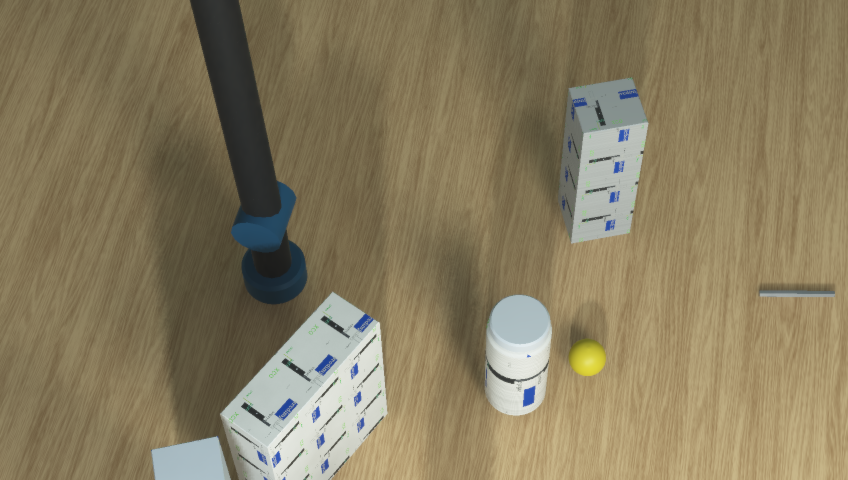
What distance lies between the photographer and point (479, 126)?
1.815 m

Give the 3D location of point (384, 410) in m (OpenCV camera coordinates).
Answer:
(-0.041, 0.178, 1.595)

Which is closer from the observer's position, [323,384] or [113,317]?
[323,384]

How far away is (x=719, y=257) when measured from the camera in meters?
1.708

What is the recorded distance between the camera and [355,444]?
62.01 inches

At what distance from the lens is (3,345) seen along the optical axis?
65.49 inches

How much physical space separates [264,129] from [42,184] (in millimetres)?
428

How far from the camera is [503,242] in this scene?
1.725 meters

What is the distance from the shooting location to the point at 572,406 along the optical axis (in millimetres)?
1610

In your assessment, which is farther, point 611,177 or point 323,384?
point 611,177

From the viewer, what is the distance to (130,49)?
1.891 metres

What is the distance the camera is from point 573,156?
1621mm

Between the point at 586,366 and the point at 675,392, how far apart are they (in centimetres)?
10.1

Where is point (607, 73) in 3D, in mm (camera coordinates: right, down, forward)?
(223, -202, 1856)

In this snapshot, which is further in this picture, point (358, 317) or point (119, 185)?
point (119, 185)

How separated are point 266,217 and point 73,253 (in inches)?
11.31

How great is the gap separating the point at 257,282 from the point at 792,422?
58.8cm
